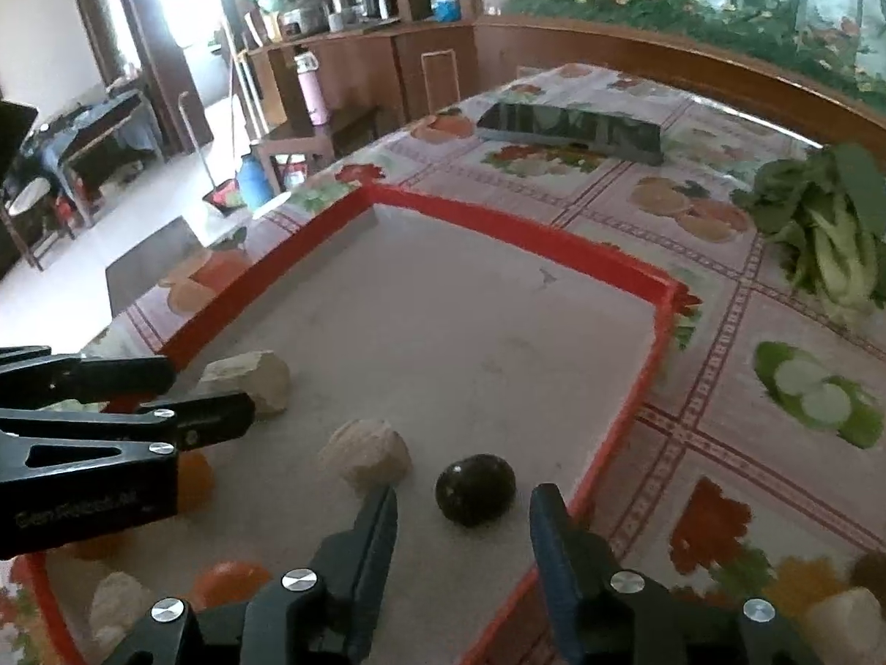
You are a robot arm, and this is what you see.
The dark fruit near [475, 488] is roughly three centimetres across.
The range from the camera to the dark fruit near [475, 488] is fourteen centimetres.
